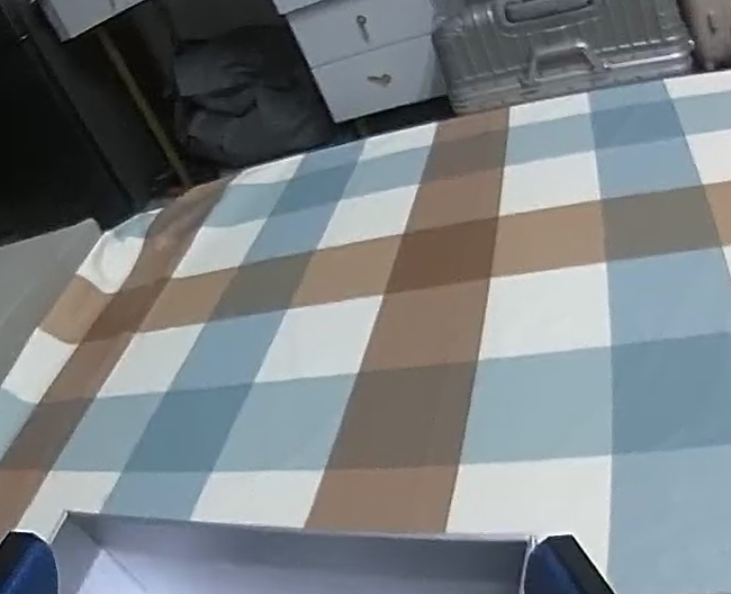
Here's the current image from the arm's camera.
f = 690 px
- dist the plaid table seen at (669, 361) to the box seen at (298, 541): 0.177 m
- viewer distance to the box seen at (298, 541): 0.201 m
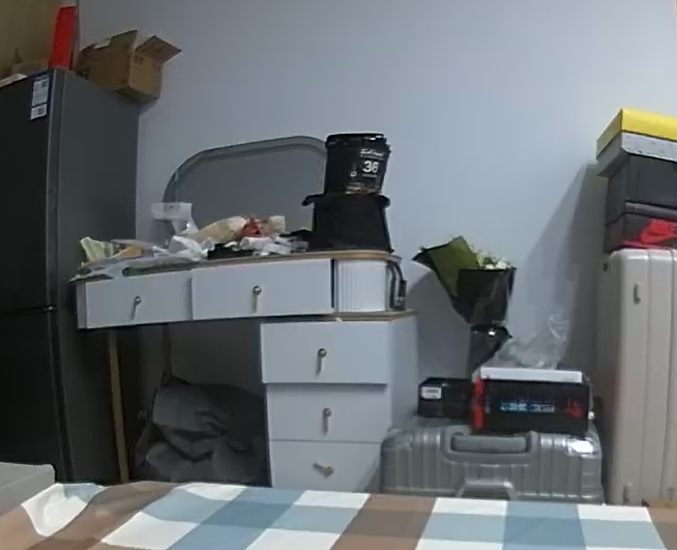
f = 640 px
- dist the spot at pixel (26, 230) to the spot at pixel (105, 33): 0.994 m
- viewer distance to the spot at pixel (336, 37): 2.080 m
